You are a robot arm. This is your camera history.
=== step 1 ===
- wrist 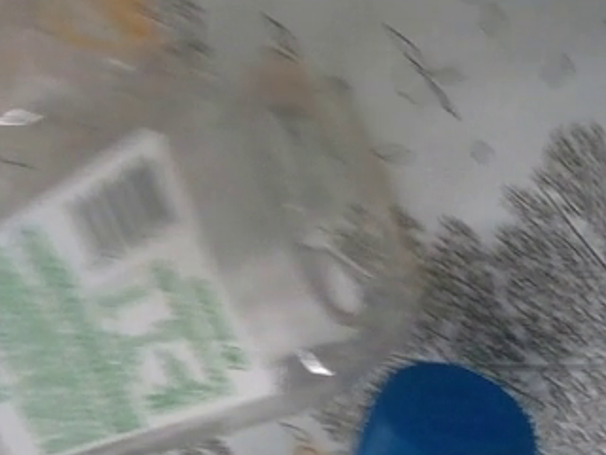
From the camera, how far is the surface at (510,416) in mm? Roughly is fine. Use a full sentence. Measured from the camera, the surface at (510,416) is 131mm away.
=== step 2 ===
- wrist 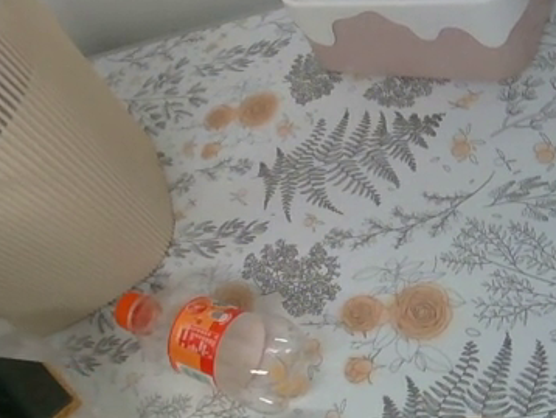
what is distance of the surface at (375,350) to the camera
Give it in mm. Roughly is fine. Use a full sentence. The camera is separated from the surface at (375,350) by 414mm.
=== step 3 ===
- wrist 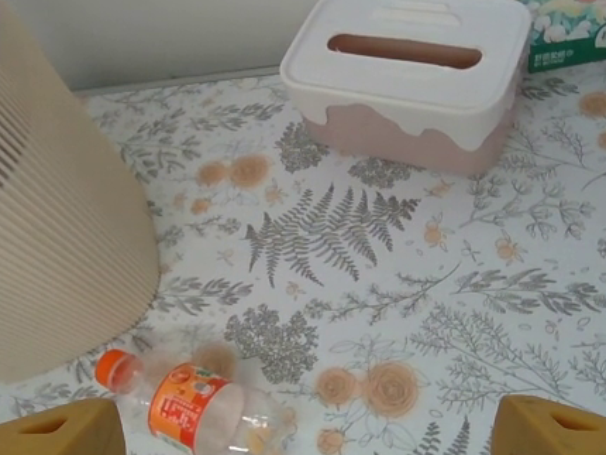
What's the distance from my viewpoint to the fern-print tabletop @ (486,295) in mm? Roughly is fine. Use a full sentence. The z-distance from the camera to the fern-print tabletop @ (486,295) is 419mm.
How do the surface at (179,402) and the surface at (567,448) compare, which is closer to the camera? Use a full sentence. Comparing the surface at (179,402) and the surface at (567,448), the smaller distance from the camera belongs to the surface at (567,448).
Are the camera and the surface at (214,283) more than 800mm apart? No
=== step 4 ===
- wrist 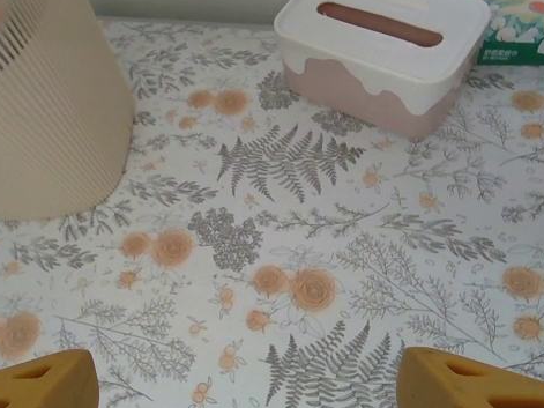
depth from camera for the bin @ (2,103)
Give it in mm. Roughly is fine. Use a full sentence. The bin @ (2,103) appears at a camera distance of 334mm.
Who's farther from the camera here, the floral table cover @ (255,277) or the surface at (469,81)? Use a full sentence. Between the floral table cover @ (255,277) and the surface at (469,81), the one lying at greater depth is the surface at (469,81).
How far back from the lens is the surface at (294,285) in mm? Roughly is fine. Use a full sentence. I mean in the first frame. Measured from the camera, the surface at (294,285) is 180mm away.
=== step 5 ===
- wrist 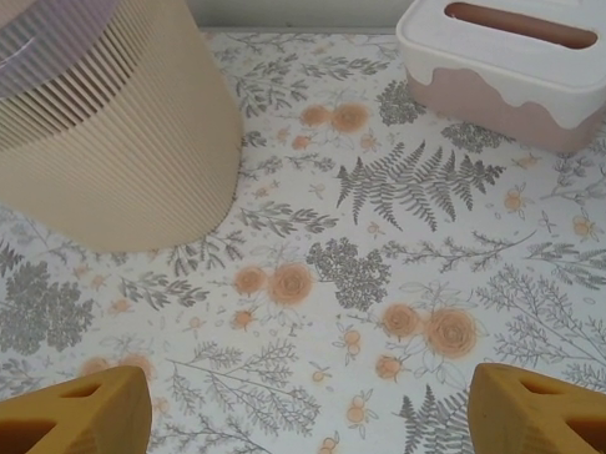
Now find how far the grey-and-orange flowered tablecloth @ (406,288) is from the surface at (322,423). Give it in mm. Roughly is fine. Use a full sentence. Measured in 3D, the distance from the surface at (322,423) to the grey-and-orange flowered tablecloth @ (406,288) is 129mm.
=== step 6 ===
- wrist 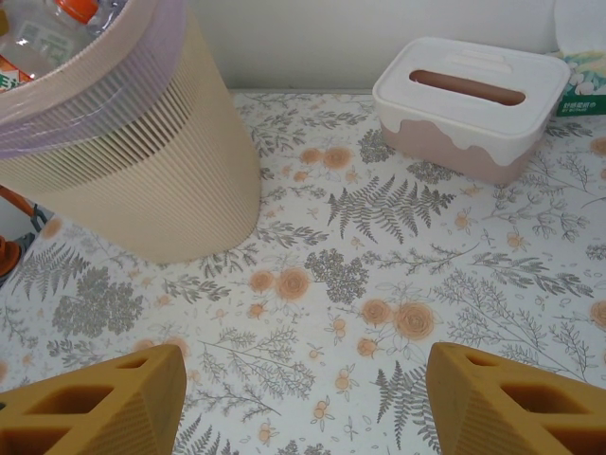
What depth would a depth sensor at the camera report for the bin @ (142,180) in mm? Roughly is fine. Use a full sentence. The range from the camera to the bin @ (142,180) is 350mm.
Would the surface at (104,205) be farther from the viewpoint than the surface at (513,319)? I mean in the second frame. Yes
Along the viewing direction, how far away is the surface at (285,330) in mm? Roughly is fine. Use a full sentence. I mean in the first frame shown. The camera depth at the surface at (285,330) is 186mm.
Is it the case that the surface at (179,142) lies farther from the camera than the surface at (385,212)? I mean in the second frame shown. Yes
